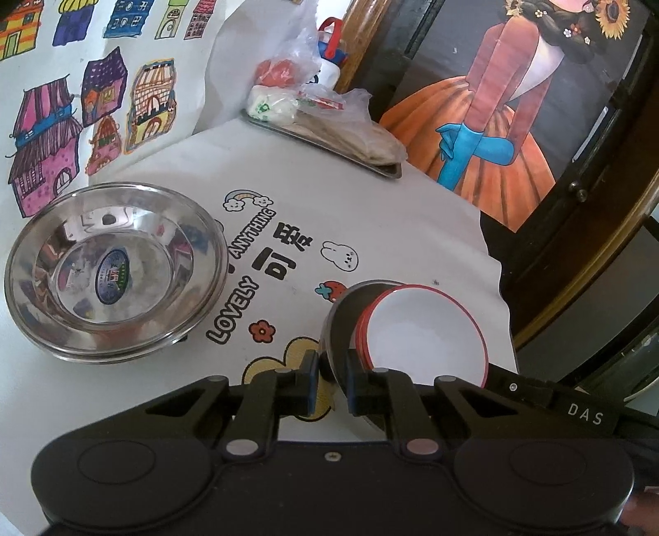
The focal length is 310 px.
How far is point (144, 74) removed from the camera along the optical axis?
0.695 ft

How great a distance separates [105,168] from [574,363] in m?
1.056

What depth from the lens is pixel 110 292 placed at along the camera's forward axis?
6.56 inches

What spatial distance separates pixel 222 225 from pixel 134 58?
198 millimetres

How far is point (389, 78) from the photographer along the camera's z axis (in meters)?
0.724

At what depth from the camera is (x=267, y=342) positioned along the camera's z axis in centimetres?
20.7

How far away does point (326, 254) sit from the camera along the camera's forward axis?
301 millimetres

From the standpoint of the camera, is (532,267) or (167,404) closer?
(167,404)

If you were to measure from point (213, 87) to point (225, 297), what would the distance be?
1.112 ft

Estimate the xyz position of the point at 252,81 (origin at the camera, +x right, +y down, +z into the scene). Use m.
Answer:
(-0.140, -0.359, 0.444)

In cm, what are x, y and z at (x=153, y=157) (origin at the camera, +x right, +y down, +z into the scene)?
(-20.8, -14.9, 29.5)

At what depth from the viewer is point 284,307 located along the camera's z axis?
0.769ft

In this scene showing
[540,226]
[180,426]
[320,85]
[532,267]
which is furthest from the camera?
[532,267]

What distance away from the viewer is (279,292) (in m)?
0.243

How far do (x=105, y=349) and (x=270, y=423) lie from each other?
0.371ft

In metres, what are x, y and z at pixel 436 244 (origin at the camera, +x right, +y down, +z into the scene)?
(0.147, -0.057, 0.415)

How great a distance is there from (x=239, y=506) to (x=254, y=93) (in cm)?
54.2

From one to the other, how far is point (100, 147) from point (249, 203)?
0.564 ft

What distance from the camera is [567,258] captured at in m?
0.807

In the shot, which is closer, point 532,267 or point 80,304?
point 80,304

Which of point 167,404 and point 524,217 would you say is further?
point 524,217

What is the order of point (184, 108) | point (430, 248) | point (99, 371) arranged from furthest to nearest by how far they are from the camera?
point (430, 248), point (184, 108), point (99, 371)

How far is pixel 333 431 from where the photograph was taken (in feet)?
0.591
